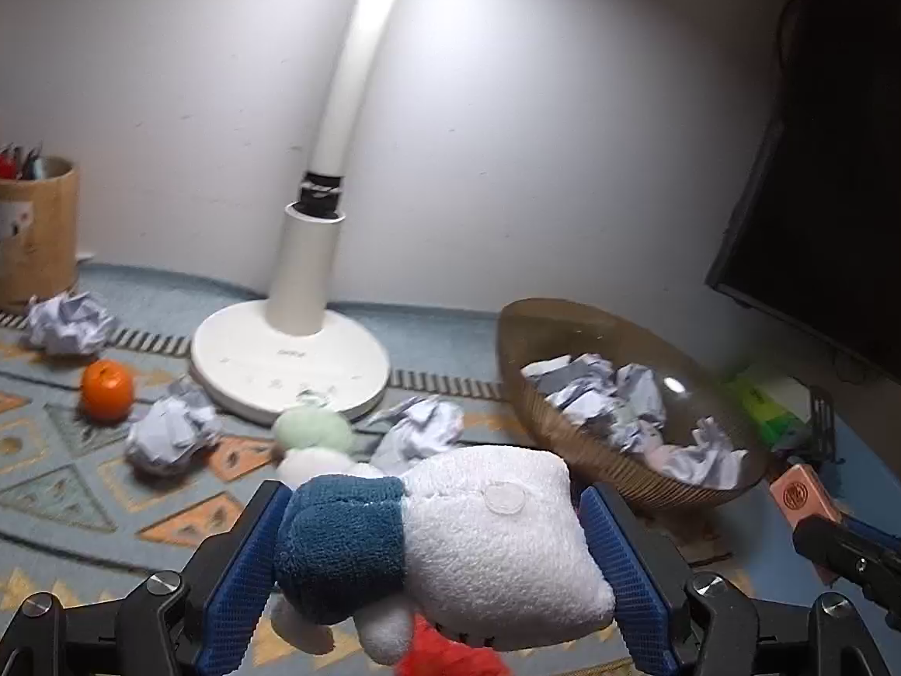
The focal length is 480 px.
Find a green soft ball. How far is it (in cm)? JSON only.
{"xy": [303, 426], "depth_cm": 27.2}
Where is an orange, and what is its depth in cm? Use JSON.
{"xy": [109, 381], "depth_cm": 24.5}
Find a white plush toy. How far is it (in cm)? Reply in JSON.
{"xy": [475, 539], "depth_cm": 9.3}
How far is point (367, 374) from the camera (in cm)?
36.3
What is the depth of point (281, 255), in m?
0.348
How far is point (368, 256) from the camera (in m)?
0.436
